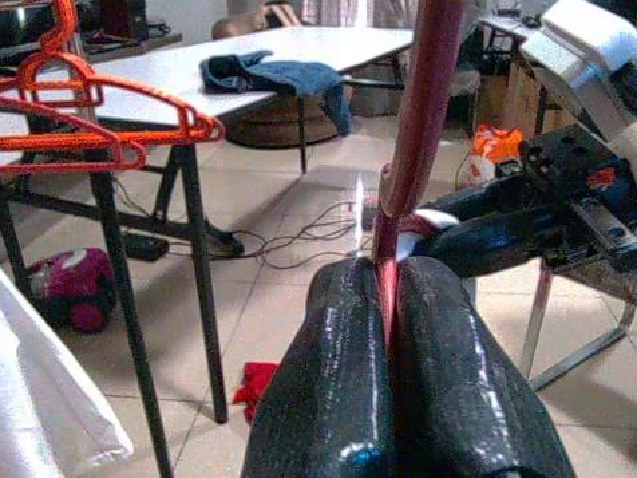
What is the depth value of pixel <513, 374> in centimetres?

About 6.4 cm.

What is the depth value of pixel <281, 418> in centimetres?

About 6.3 cm.

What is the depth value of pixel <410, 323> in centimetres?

About 7.7 cm.

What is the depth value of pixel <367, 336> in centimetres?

About 7.0 cm.

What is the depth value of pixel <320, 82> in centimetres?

About 112.8 cm.

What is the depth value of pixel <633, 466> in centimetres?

About 104.3 cm.

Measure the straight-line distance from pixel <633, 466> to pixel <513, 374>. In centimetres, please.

About 122.1 cm.

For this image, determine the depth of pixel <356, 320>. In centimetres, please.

About 7.2 cm.

